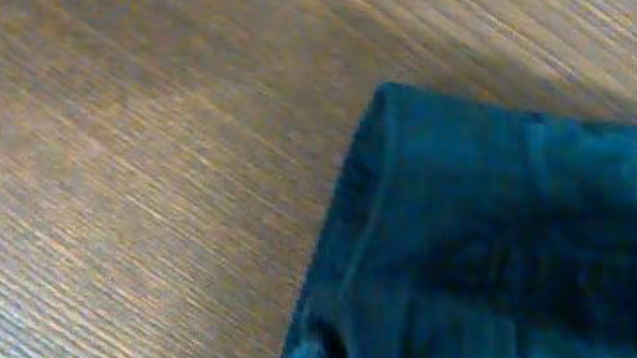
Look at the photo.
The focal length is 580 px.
Looking at this photo, what's the depth of point (59, 355)? Answer in inches.
Point (59, 355) appears at a camera distance of 6.7 inches.

What's the z-distance of point (296, 151) from the camera? Answer in inches.
In this image, the depth of point (296, 151) is roughly 7.1 inches.

distance point (453, 196) and point (564, 110)
Answer in inches.
Going straight from point (453, 196) to point (564, 110) covers 1.9 inches.

